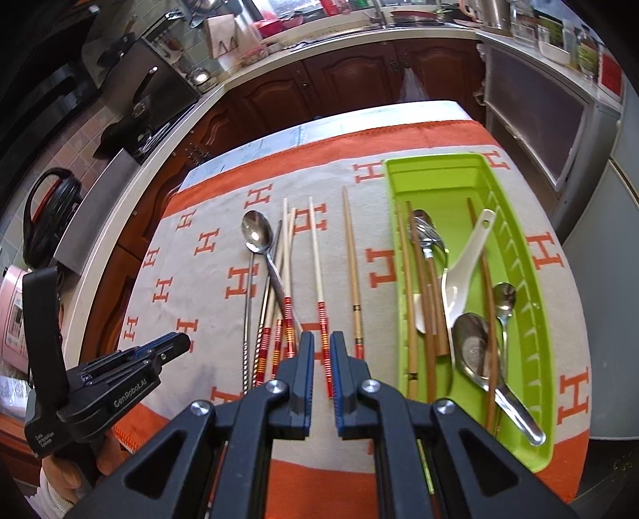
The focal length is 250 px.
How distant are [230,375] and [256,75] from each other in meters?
1.06

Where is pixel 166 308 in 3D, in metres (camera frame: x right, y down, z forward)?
(-0.235, 0.050, 0.317)

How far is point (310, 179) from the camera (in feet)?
1.10

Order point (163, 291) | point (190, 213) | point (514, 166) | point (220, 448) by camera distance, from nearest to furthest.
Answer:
point (220, 448) → point (514, 166) → point (163, 291) → point (190, 213)

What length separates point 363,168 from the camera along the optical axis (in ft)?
1.02

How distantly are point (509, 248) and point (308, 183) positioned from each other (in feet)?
0.88

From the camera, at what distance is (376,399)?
73 millimetres

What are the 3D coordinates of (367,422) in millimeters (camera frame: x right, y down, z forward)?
(15, 47, 68)

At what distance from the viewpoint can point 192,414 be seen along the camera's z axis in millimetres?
61

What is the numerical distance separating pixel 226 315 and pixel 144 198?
1.571ft

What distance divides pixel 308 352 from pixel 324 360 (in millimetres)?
113

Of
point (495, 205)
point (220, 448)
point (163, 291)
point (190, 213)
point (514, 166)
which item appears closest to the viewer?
point (220, 448)

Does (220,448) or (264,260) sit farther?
(264,260)

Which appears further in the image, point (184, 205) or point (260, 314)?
point (184, 205)

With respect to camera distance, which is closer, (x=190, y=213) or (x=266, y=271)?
(x=266, y=271)

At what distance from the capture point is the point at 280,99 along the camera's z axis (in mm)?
835

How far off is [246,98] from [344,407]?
115.1cm

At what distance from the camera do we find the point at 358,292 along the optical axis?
0.23 meters

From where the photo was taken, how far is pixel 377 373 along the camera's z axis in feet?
0.62

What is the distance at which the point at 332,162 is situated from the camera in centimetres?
33.8

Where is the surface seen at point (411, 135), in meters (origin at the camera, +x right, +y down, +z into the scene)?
(0.142, -0.216, 0.316)

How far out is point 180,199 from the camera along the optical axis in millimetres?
472

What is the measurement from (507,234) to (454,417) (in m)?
0.19
